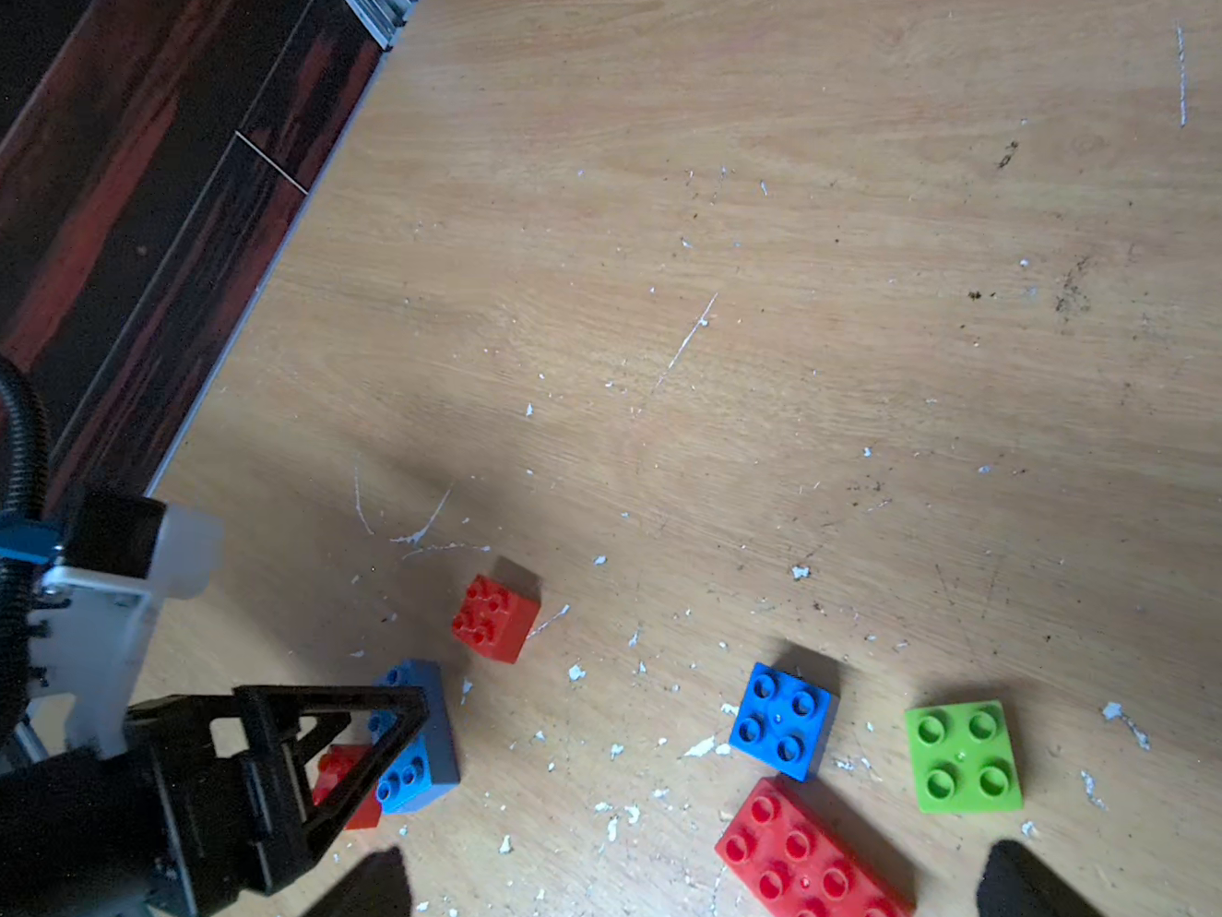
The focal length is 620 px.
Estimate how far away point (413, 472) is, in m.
0.39
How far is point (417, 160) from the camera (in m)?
0.51
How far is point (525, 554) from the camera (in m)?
0.34
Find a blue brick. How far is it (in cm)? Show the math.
Pixel: (787, 710)
Edges: (740, 707), (825, 739)
Size in the image = √((825 - 740)² + (739 - 707)²) = 91 px
Physical size ≈ 3.3 cm
Depth = focal length · physical size / size in the image = 620 · 3.3 / 91 = 22.5 cm
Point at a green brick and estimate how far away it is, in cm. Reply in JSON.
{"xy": [965, 772], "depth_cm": 20.4}
